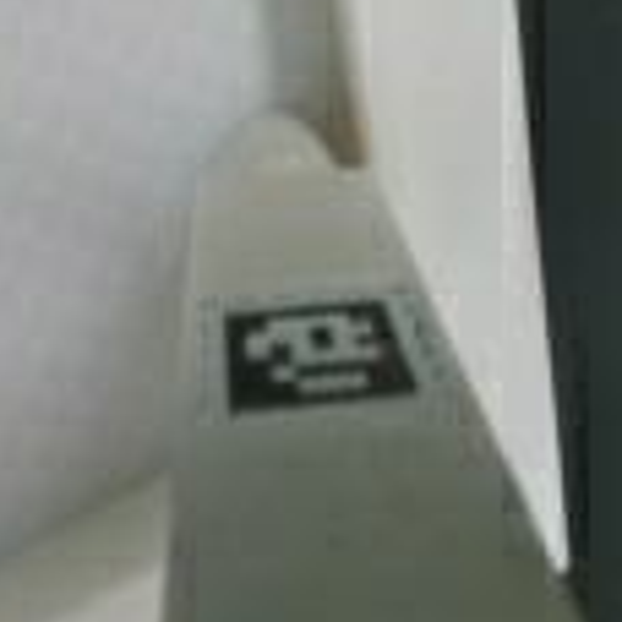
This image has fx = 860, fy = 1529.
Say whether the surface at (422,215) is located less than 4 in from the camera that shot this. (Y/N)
N.
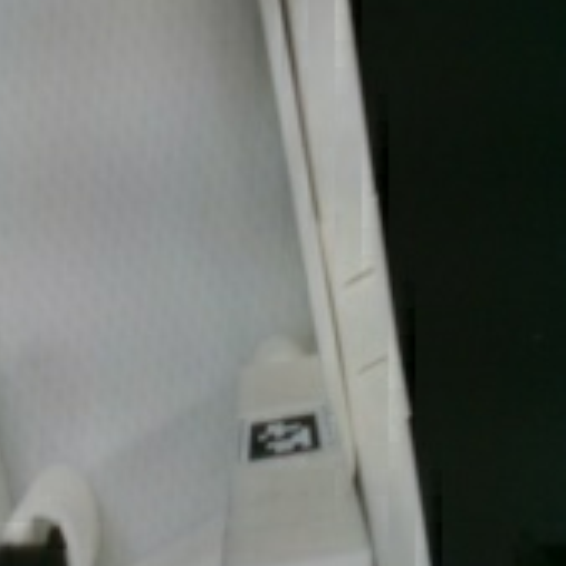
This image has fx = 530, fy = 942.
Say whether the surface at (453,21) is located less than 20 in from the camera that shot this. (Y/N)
Y.
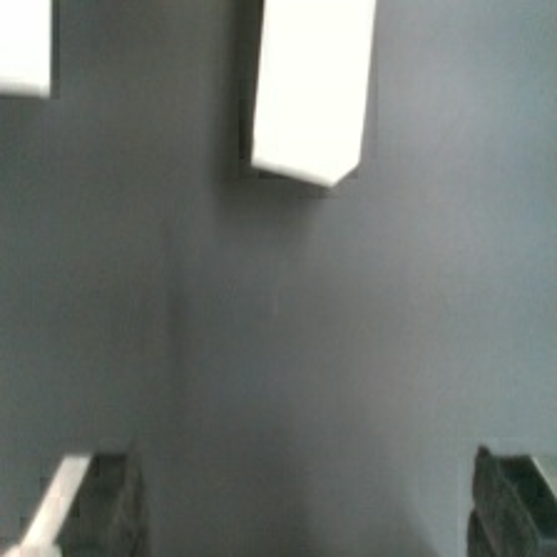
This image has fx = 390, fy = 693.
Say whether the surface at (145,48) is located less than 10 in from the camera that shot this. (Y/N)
Y.
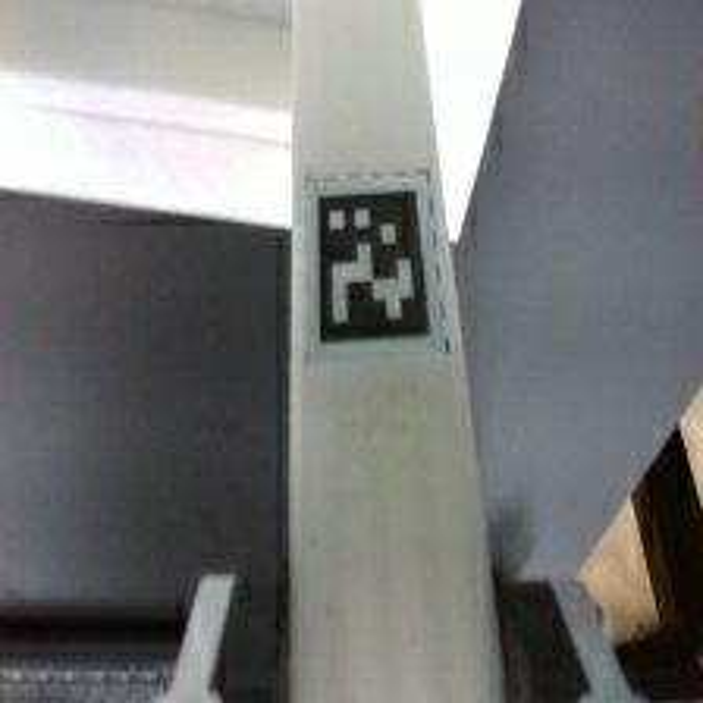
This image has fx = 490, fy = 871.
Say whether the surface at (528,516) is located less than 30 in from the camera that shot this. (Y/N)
Y.
